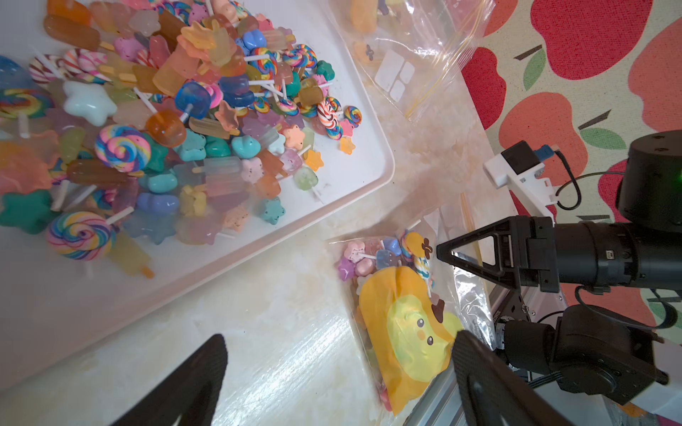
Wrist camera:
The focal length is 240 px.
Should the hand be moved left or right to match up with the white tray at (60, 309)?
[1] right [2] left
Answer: 2
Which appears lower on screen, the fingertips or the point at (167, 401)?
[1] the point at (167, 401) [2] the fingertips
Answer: 1
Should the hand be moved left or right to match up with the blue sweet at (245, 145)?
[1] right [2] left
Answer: 2
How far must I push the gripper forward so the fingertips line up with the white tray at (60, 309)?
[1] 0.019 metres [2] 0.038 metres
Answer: 2
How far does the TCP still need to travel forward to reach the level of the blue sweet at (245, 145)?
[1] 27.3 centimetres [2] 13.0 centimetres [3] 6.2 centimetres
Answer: 2
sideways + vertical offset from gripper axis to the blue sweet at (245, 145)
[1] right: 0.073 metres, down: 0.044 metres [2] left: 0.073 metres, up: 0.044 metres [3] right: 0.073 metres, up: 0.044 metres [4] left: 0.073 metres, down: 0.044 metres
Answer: 2
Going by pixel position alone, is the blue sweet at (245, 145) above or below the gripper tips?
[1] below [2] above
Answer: 2
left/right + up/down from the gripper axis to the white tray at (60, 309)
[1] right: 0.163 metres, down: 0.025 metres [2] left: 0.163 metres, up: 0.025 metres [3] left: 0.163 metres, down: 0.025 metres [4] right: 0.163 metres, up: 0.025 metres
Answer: 3
